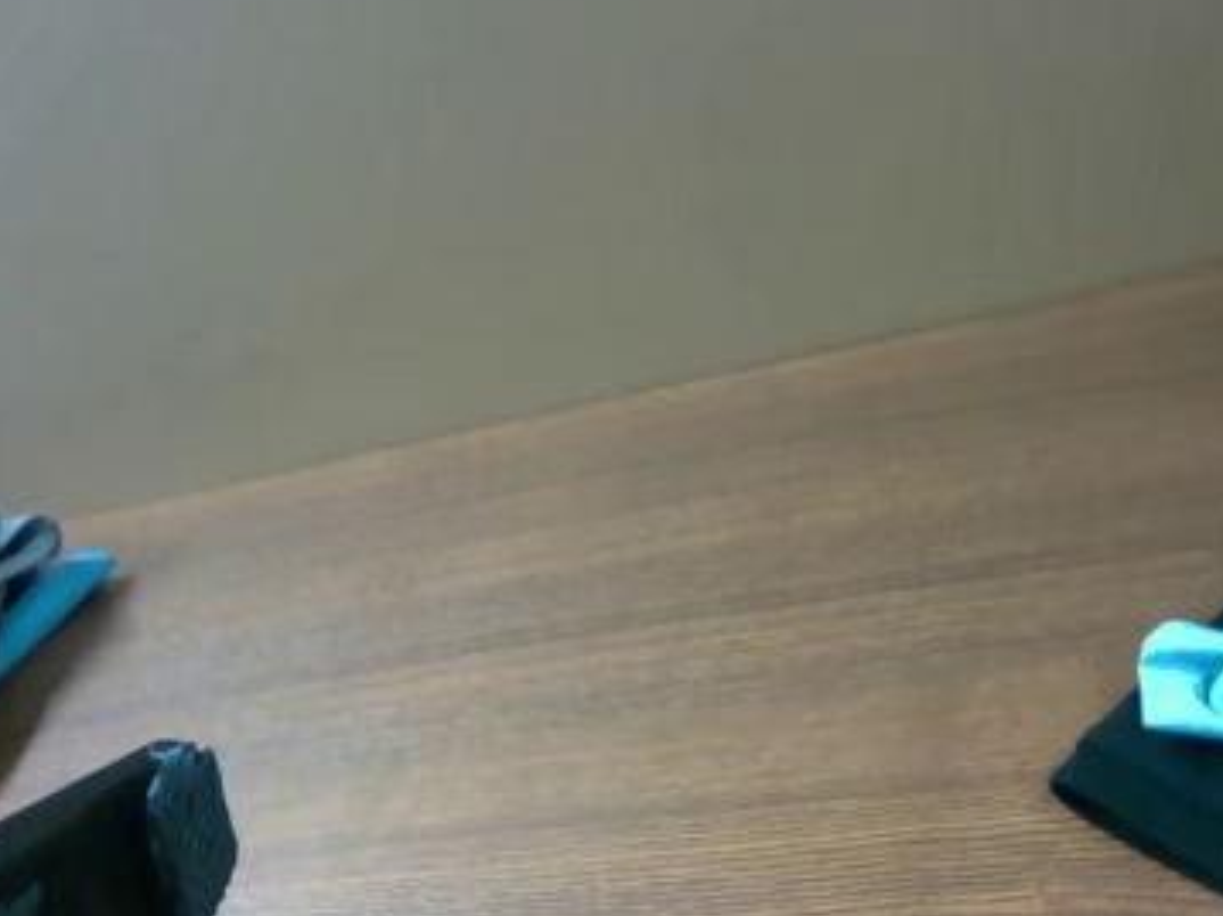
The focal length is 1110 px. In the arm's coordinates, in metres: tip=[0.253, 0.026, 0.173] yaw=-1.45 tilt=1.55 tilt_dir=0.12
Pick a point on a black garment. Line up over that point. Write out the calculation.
Black garment: at (1152, 787)
Spot straight below the gripper: below the image
Gap right in the image ≈ 0.062 m
Gap up in the image ≈ 0.150 m
Image right, in the arm's axes = (cos(yaw), sin(yaw)) = (cos(-1.45), sin(-1.45)) = (0.121, -0.993)
Image up, in the arm's axes = (-sin(yaw), cos(yaw)) = (0.993, 0.121)
Move = gap right · image right + gap up · image up = 0.062 · (0.121, -0.993) + 0.150 · (0.993, 0.121) = (0.156, -0.043) m
New position = tip + move = (0.253, 0.026) + (0.156, -0.043) = (0.409, -0.017) m
Distance to move = √(0.156² + (-0.043)²) = 0.162 m
Lined up to begin with (within 0.02 m)? 0.162 ≥ 0.02, so no
